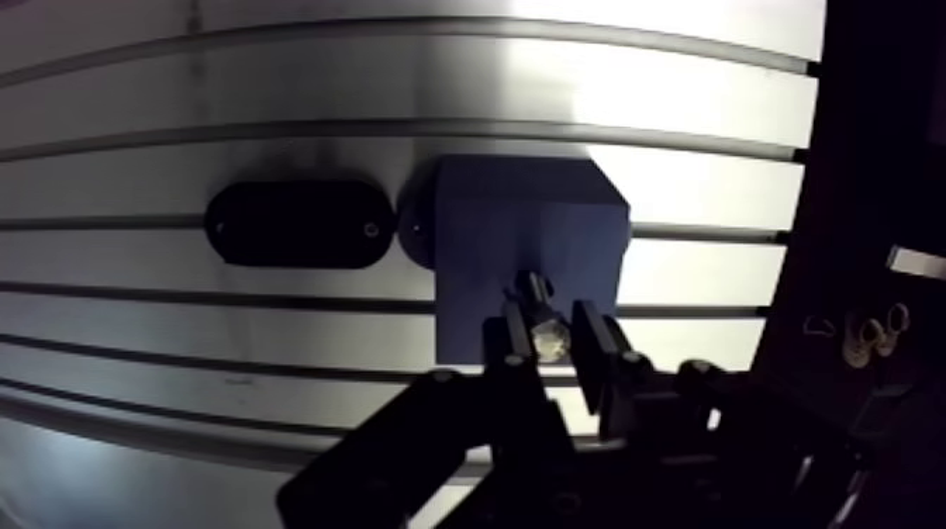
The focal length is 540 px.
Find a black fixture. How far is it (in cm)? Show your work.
Location: (299, 225)
Edge pixels: (299, 180), (299, 268)
Span in pixels = 268 - 180 = 88 px
Actual span: about 4.5 cm
Depth = focal length * actual span / span in pixels = 540 * 4.5 / 88 = 27.6 cm
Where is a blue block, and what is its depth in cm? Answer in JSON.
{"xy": [528, 246], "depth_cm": 20.5}
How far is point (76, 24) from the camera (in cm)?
22.6
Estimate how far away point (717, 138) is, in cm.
25.7
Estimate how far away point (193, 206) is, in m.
0.275
